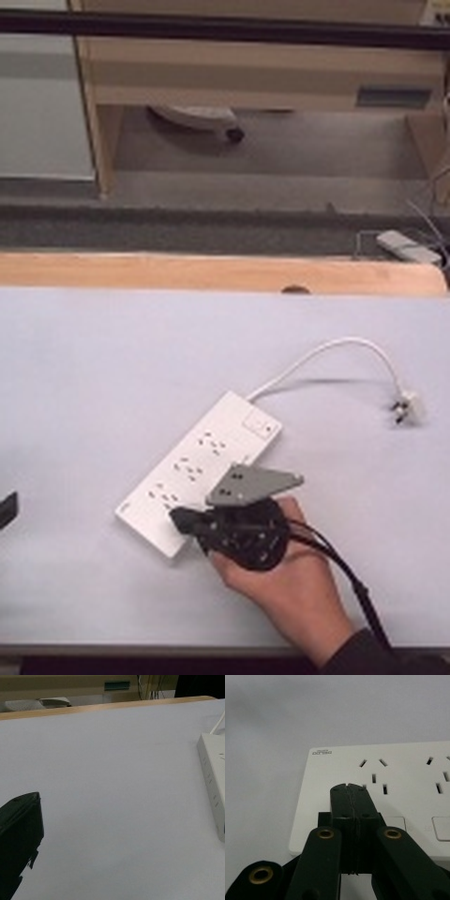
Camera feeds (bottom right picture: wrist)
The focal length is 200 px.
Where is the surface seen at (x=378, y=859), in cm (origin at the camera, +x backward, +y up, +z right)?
(-7.3, -2.5, 1.4)

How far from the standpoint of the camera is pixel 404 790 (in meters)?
0.12

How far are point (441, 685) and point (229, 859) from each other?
0.28 m

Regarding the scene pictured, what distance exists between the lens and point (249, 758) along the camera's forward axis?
0.20 metres

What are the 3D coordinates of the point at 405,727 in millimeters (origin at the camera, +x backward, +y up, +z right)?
(-200, 59, 66)

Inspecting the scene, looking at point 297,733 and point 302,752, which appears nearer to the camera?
point 302,752

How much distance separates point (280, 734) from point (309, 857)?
0.18m

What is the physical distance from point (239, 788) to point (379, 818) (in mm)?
139

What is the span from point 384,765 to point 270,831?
0.304 ft

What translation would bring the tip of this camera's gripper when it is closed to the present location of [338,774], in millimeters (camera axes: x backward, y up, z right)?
(-26, 15, -4)

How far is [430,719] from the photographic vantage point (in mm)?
203

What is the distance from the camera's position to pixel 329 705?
0.794 ft

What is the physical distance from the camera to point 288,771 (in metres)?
0.18

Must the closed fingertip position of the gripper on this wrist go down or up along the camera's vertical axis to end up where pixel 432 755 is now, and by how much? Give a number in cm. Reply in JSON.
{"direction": "up", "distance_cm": 2.8}

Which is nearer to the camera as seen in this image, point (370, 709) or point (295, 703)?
point (370, 709)

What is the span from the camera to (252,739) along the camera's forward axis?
0.22 meters

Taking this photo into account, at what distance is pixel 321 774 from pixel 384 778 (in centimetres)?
4.2

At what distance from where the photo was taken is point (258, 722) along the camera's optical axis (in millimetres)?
238

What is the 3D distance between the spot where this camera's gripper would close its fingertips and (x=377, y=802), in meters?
0.02

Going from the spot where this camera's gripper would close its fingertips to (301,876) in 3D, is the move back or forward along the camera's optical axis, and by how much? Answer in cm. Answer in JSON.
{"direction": "back", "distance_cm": 6.0}

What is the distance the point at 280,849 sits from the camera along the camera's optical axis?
134 millimetres

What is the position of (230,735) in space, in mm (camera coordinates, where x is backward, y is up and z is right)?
(-227, 59, -121)

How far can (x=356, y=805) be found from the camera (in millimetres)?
86

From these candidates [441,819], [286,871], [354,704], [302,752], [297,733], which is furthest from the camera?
[354,704]

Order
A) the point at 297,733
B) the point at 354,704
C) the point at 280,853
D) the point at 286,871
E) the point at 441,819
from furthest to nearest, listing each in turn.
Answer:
the point at 354,704
the point at 297,733
the point at 280,853
the point at 441,819
the point at 286,871

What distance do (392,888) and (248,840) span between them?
0.11 metres

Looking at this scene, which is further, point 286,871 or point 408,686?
point 408,686
